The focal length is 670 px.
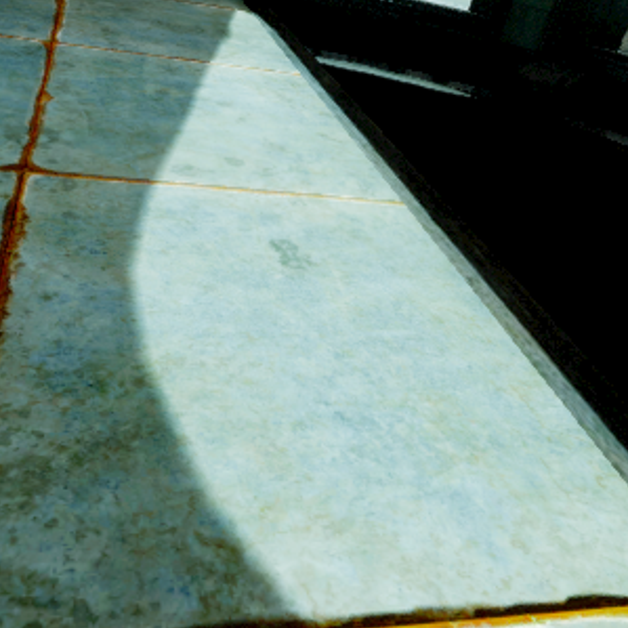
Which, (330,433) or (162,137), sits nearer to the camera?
(330,433)

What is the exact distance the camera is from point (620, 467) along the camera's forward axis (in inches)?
74.3

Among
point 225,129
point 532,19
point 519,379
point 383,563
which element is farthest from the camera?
point 532,19

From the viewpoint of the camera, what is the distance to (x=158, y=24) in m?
4.14

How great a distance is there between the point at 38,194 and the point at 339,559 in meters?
1.46

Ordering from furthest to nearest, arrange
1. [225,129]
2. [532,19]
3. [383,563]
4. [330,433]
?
[532,19], [225,129], [330,433], [383,563]

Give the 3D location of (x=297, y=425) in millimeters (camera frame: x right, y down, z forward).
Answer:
(-42, 237, 1461)

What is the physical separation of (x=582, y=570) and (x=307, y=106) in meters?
2.60

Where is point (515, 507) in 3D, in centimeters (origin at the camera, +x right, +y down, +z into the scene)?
(40, 39, 142)

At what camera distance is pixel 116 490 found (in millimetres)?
1207

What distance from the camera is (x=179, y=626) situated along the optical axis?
104 centimetres

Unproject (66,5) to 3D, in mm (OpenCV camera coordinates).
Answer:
(-1585, -1970, 4065)

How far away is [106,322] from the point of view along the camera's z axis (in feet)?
5.21

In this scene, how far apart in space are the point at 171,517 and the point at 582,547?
0.80m

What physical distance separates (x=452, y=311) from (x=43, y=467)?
1236mm

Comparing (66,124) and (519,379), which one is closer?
(519,379)

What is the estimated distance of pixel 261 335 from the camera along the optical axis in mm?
1695

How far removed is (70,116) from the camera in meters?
2.59

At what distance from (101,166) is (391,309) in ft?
3.73

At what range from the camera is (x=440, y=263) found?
2.24m

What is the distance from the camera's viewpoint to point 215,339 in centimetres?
164

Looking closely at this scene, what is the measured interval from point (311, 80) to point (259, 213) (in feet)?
8.17

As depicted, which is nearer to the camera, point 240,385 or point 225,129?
point 240,385
